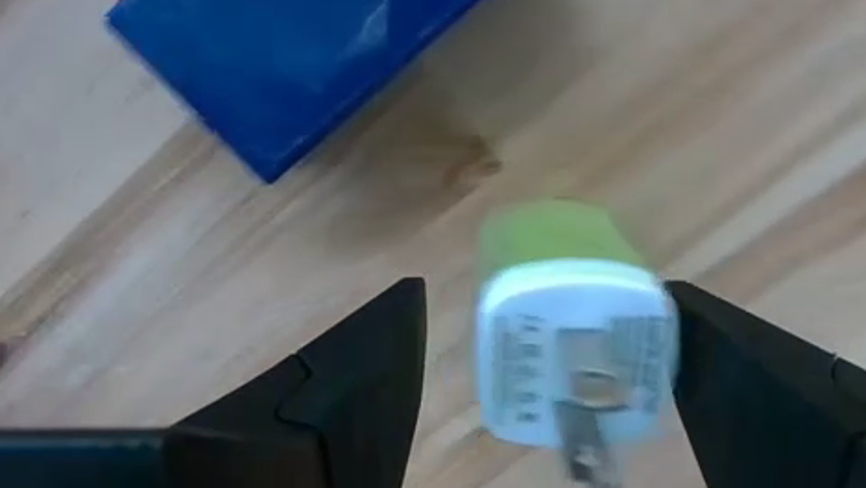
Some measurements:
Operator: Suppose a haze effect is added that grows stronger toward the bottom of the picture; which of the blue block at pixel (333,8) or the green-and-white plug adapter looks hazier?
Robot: the green-and-white plug adapter
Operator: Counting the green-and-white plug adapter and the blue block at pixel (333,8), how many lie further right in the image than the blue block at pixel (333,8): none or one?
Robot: one
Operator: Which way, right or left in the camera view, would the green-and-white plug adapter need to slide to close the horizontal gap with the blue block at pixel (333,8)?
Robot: left
